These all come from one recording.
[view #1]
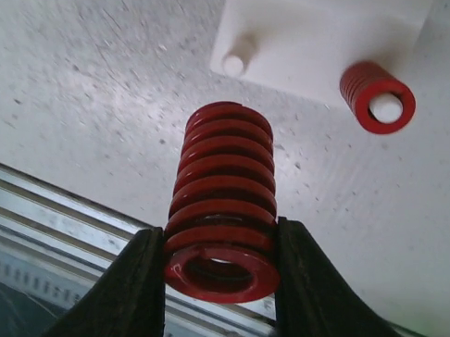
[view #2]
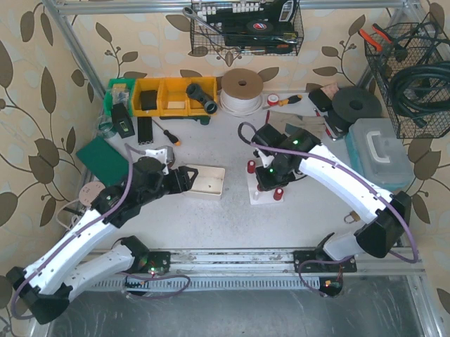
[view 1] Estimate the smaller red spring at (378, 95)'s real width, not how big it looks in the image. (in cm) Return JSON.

{"estimate_cm": 2.7}

